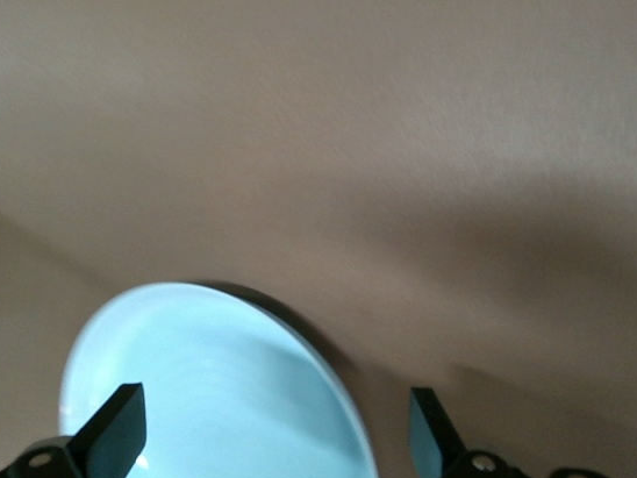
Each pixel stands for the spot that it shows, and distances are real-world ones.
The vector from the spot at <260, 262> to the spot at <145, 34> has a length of 13.0 cm.
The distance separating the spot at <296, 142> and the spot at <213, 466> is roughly 17.1 cm.
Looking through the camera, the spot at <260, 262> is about 21.0 cm away.
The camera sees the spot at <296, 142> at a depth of 19.6 cm.
